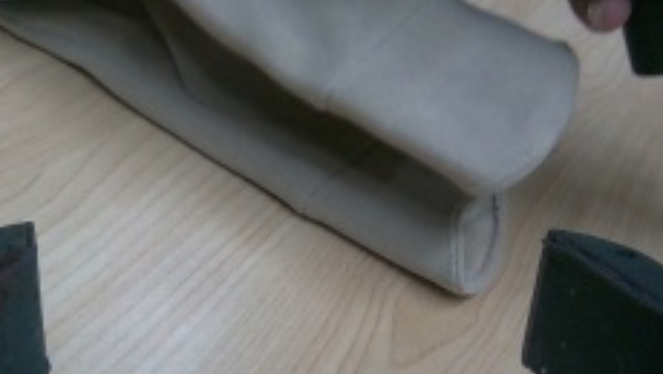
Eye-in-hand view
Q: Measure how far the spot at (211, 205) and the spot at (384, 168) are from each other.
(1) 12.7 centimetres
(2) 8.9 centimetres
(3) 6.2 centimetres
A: 3
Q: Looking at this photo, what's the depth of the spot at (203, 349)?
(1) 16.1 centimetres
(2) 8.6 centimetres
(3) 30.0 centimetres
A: 1
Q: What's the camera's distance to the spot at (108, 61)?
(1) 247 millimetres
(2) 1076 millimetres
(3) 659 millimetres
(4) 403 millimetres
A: 1
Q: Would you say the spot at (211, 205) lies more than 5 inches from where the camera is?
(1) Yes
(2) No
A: 1
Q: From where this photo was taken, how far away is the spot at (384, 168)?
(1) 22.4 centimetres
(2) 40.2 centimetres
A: 1
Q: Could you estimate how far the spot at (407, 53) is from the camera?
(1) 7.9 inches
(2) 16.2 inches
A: 1
